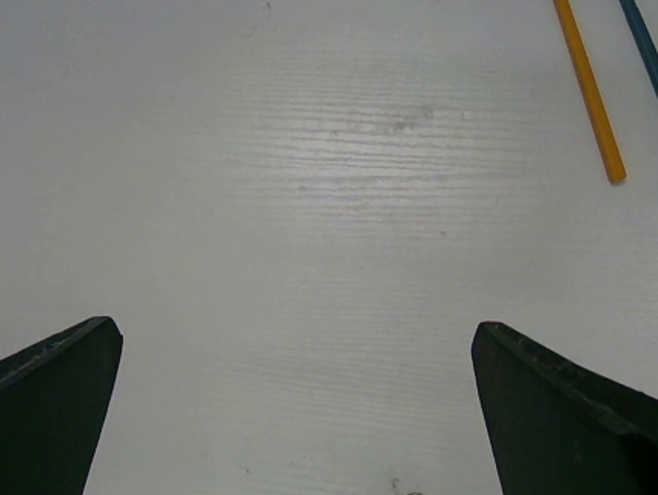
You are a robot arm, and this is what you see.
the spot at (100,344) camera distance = 13.7 centimetres
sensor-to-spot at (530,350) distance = 11.7 centimetres
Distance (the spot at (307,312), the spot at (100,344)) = 17.5 centimetres
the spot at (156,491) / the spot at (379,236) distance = 17.7 centimetres
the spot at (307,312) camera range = 30.7 centimetres
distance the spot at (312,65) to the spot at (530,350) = 24.1 centimetres
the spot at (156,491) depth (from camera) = 31.0 centimetres
